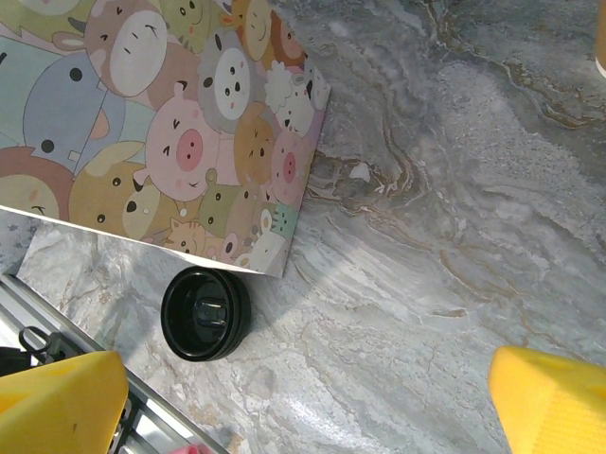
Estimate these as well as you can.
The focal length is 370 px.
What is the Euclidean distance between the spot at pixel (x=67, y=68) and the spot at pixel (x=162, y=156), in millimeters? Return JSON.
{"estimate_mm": 65}
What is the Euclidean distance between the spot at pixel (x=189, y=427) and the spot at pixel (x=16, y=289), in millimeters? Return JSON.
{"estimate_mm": 431}
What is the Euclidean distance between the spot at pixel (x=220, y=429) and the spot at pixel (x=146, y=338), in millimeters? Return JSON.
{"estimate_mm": 145}
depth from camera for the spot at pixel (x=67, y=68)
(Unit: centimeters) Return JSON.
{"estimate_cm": 16.3}
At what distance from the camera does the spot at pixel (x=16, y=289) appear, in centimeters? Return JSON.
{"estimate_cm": 59.7}
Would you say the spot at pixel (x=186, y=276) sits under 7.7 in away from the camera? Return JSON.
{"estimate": false}
